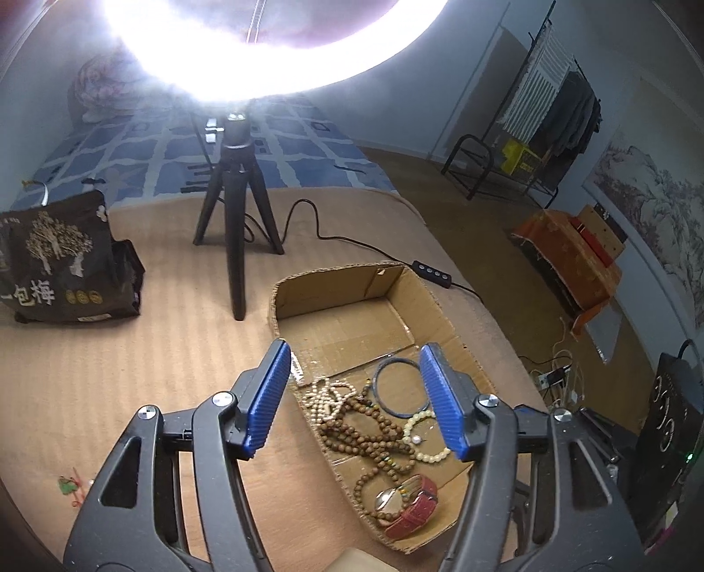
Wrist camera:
Along the camera's viewing axis, point [507, 174] is 1.71 m out.
Looking through the camera, point [155, 368] is about 0.20 m away.
When point [556, 111] and point [256, 436] are compared by distance to the camera, the closer is point [256, 436].
As the crow flies, point [155, 368] to point [507, 174] is 2.22 m.
Comparing point [456, 80] with point [395, 434], the nearer to the camera is point [395, 434].
Point [478, 151] has a depth from the camera of 1.81 m.
